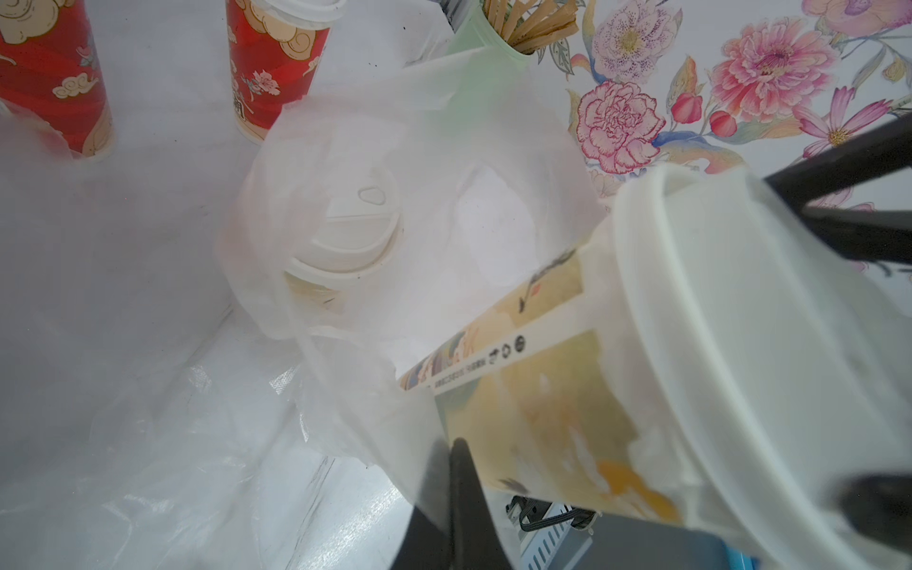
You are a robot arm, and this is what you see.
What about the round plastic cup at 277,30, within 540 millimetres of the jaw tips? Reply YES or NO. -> YES
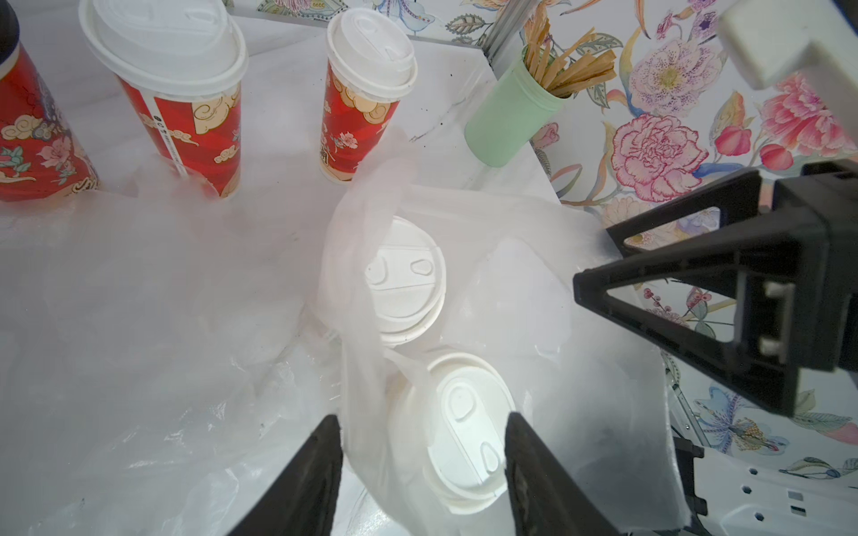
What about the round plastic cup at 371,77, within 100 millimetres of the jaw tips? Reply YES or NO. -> NO
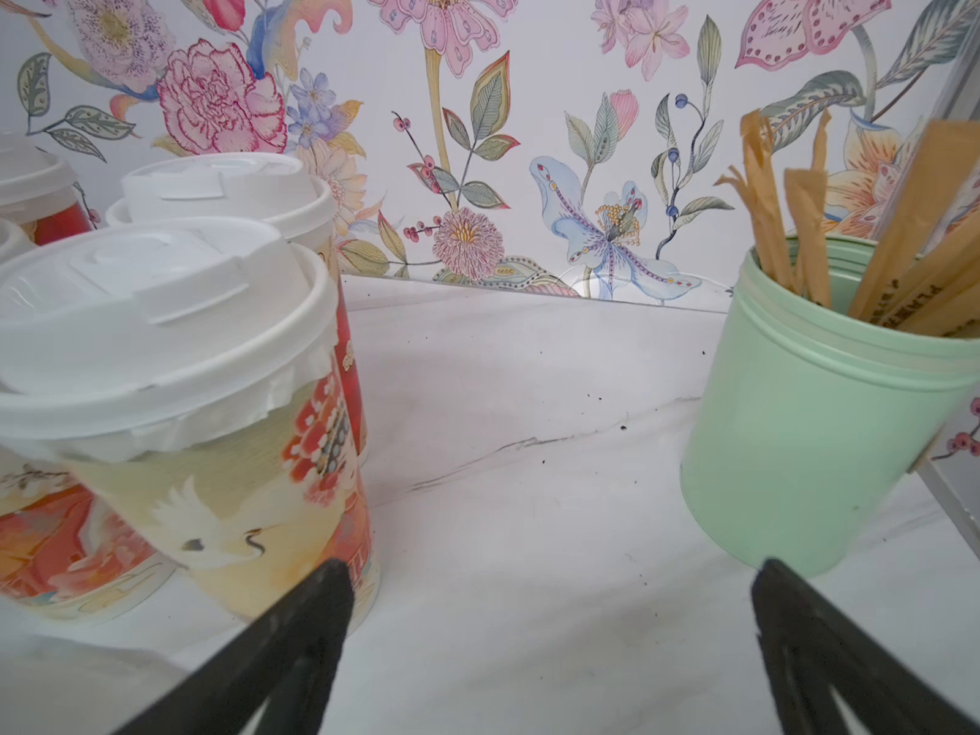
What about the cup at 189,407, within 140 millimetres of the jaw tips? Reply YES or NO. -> YES
